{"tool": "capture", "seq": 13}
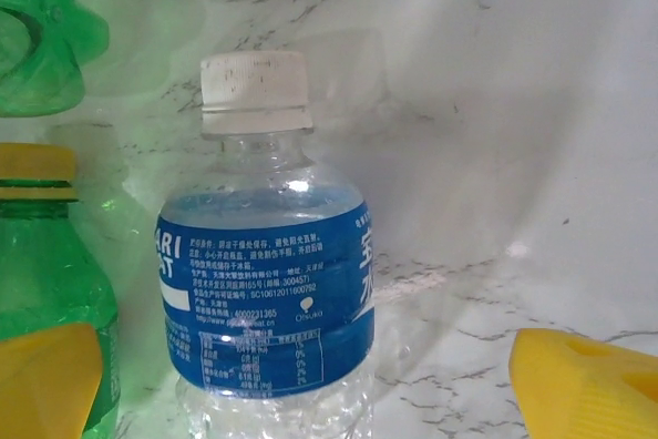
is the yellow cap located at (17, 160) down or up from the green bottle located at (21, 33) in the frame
down
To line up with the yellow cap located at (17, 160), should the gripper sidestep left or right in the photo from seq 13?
left
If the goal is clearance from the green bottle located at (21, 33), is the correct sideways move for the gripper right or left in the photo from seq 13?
right
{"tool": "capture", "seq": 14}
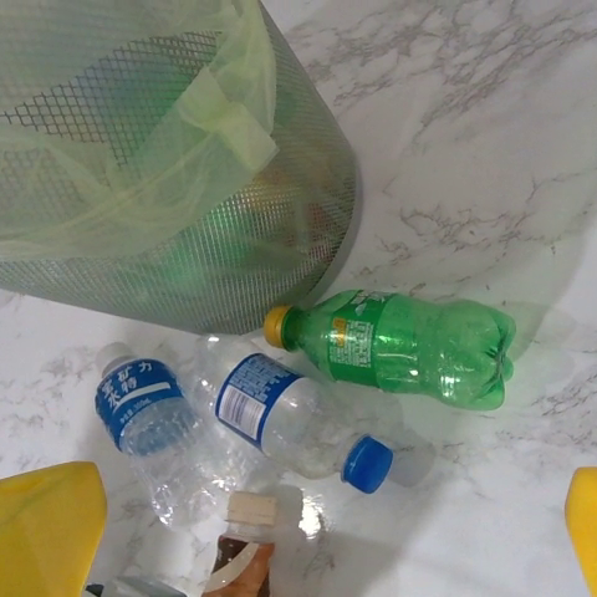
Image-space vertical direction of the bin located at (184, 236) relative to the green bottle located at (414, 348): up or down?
up
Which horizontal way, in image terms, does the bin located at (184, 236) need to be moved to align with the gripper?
right
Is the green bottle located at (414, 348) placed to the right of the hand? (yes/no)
Yes.
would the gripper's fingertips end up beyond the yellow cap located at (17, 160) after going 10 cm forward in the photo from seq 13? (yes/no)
Yes.
